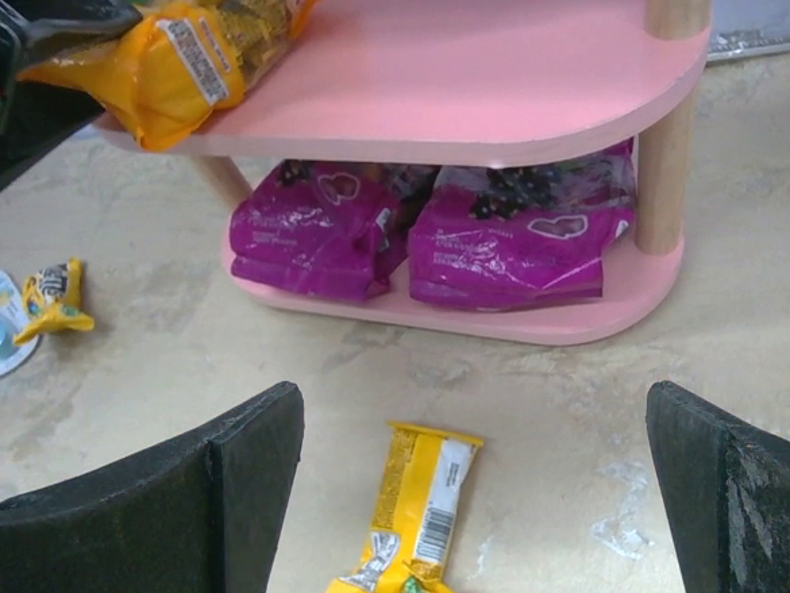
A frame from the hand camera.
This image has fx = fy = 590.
<question>Suppose the orange bag at pixel [181, 68] gets flicked horizontally so it crosses the whole picture before leaving. Does it go left or right?</question>
<answer>right</answer>
<question>Ignoring the half of the frame that the part of the orange bag at pixel [181, 68] is missing from, which half remains to look at, right or left?</question>
<answer>left</answer>
